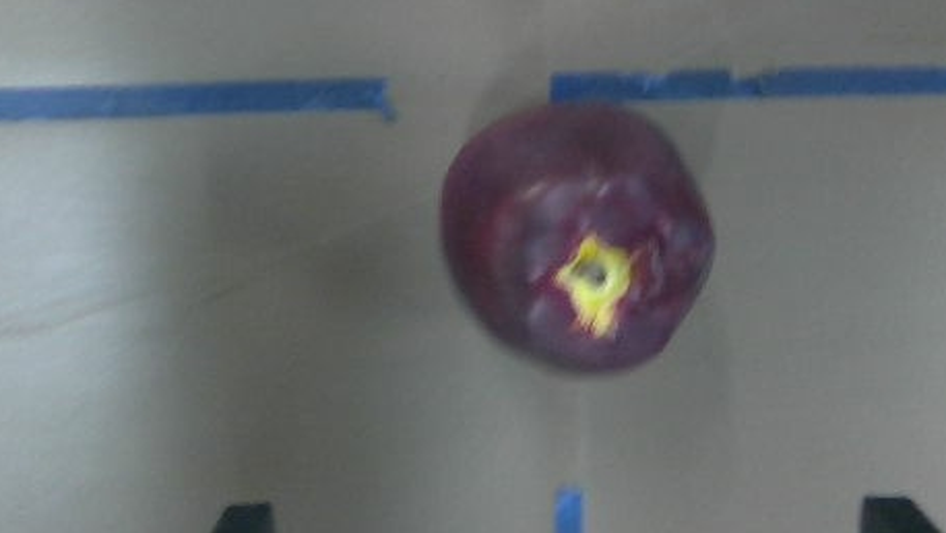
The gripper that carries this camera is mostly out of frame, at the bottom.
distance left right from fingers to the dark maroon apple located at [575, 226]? Right 1 cm
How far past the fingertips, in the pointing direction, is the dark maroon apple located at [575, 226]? 11 cm
